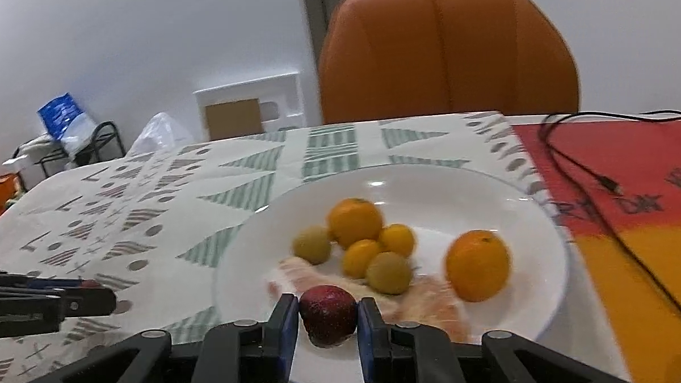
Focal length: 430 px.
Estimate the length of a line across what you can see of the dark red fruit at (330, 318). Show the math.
True span ≈ 2.0 cm
Edge pixels: (321, 285), (338, 344)
Span in the image = √((338 − 321)² + (344 − 285)²) = 61 px
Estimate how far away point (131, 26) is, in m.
1.603
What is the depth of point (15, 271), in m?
0.340
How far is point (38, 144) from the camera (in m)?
1.710
